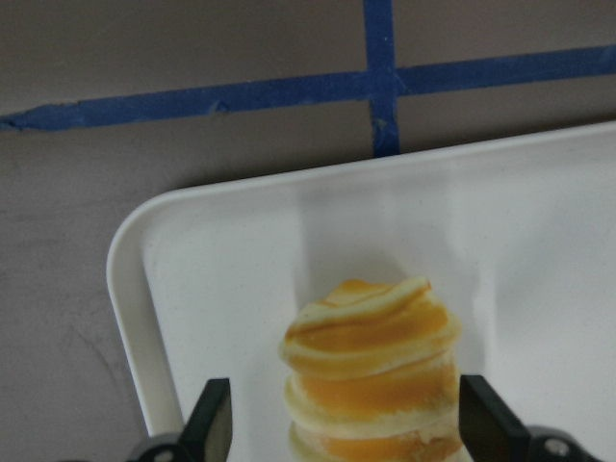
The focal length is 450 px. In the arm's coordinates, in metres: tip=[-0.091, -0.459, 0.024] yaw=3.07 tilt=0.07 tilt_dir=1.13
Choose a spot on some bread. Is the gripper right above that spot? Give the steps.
Bread: at (371, 375)
Spot straight below the gripper: (342, 392)
Gap right in the image ≈ 0.009 m
Gap up in the image ≈ 0.013 m
Image right, in the arm's axes = (cos(yaw), sin(yaw)) = (cos(3.07), sin(3.07)) = (-0.997, 0.072)
Image up, in the arm's axes = (-sin(yaw), cos(yaw)) = (-0.072, -0.997)
Move = gap right × image right + gap up × image up = 0.009 × (-0.997, 0.072) + 0.013 × (-0.072, -0.997) = (-0.010, -0.012) m
Target = tip + move = (-0.091, -0.459) + (-0.010, -0.012) = (-0.101, -0.471) m
Length of the move = √((-0.010)² + (-0.012)²) = 0.016 m
Lined up (within 0.02 m)? 0.016 < 0.02, so yes
